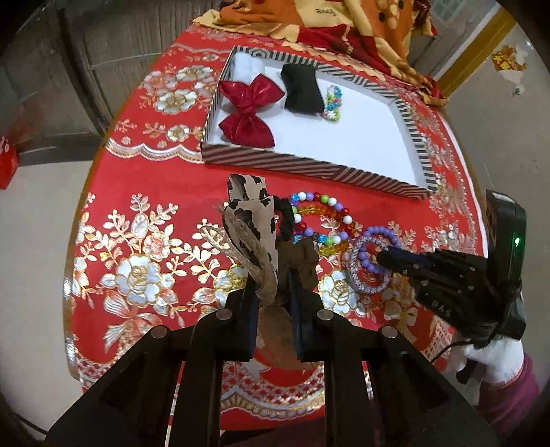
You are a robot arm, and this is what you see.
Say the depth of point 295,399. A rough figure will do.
approximately 16 centimetres

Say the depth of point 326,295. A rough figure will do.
approximately 21 centimetres

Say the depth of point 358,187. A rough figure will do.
approximately 26 centimetres

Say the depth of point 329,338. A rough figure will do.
approximately 7 centimetres

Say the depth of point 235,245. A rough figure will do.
approximately 10 centimetres

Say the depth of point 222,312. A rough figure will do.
approximately 8 centimetres

